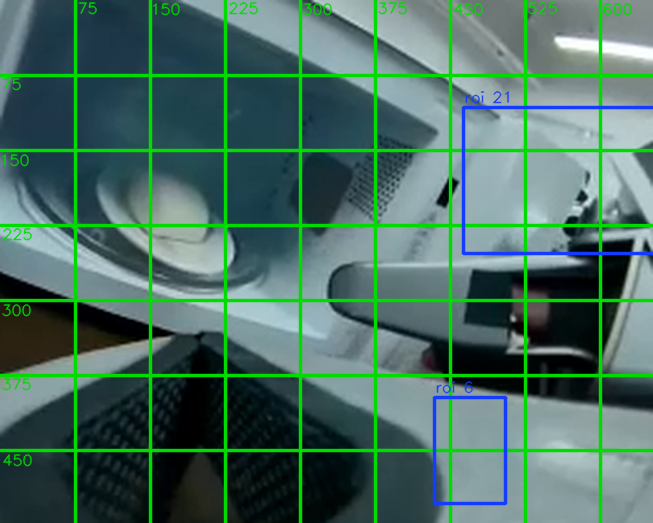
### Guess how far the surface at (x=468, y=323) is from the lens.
0.152 m.

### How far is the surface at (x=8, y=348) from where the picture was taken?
0.180 m.

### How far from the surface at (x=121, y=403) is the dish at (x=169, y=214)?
0.230 m.

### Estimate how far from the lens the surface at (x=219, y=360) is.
0.102 m.

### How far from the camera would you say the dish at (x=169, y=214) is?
0.280 m.

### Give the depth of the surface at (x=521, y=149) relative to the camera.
0.266 m.

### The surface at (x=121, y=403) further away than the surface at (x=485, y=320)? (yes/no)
No.

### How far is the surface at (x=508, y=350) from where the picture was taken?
0.144 m.

